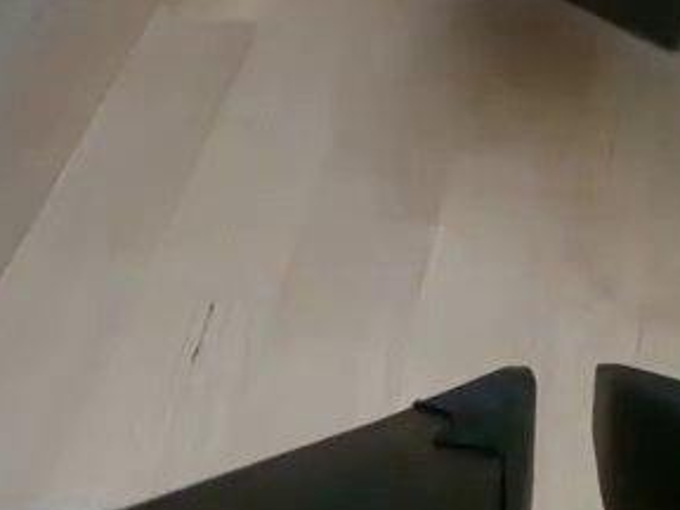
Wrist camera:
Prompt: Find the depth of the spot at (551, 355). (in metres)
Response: Its depth is about 0.250 m.

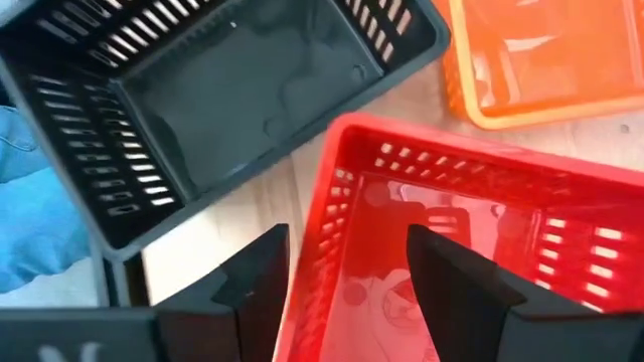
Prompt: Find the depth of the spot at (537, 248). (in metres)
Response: Its depth is about 0.156 m.

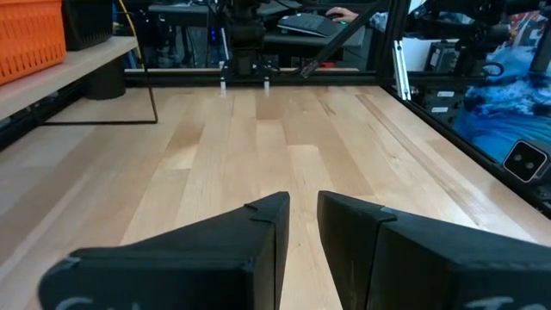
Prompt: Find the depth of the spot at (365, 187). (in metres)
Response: Its depth is about 0.379 m.

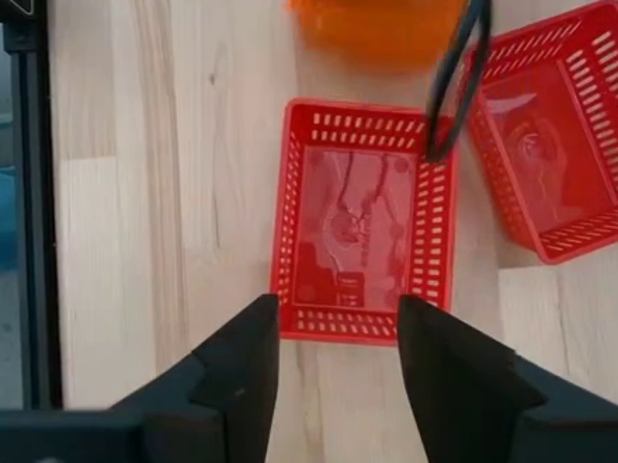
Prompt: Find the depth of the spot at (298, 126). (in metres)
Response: Its depth is about 0.315 m.

